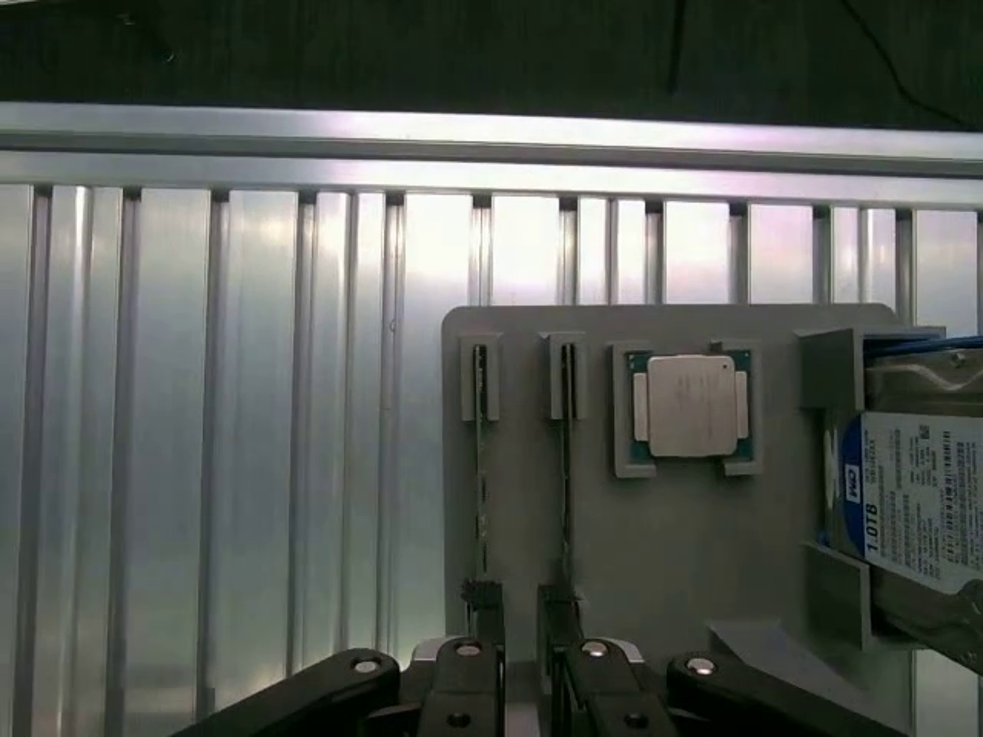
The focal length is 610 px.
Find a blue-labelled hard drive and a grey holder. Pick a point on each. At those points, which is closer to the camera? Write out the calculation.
Blue-labelled hard drive: at (920, 513), depth ≈ 20.8 cm
Grey holder: at (690, 551), depth ≈ 26.7 cm
Compare the depths: 20.8 < 26.7
Closer to the camera: blue-labelled hard drive
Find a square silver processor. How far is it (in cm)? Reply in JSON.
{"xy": [687, 406], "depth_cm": 25.5}
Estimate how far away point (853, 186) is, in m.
0.283
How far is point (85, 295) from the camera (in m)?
0.271
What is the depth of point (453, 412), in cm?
26.8
